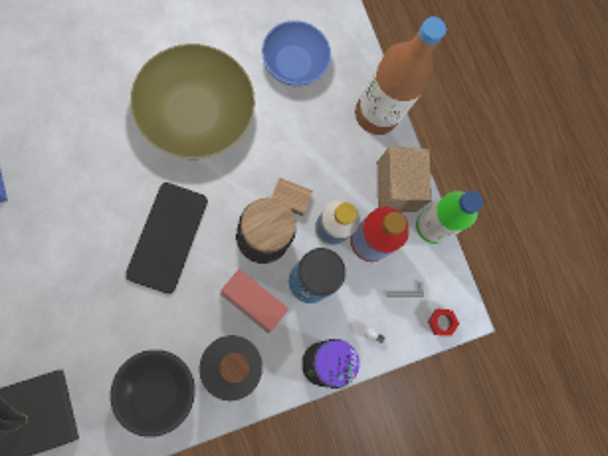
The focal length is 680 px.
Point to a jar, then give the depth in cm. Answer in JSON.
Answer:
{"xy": [266, 230], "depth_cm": 95.9}

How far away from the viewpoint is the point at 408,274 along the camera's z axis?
108.2 centimetres

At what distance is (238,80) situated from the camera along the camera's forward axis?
1.074 m

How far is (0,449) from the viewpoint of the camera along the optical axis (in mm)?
918

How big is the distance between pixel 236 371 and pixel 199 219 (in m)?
0.371

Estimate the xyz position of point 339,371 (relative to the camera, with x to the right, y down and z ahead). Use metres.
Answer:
(0.047, 0.186, 0.913)

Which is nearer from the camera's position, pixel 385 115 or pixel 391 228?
pixel 391 228

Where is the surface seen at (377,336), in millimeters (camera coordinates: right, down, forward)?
(110, 160, 1041)

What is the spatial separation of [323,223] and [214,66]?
12.43 inches

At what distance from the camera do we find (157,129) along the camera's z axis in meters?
1.057

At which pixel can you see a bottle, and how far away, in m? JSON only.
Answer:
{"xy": [230, 367], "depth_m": 0.725}

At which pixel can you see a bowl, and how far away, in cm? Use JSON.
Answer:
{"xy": [296, 52], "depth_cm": 112.6}

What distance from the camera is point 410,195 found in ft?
3.348

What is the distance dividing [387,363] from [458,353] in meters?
0.778

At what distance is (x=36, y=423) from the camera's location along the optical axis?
0.930m

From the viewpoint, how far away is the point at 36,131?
1046 mm

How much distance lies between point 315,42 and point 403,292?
430mm

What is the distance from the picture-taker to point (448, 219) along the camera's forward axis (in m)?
0.974
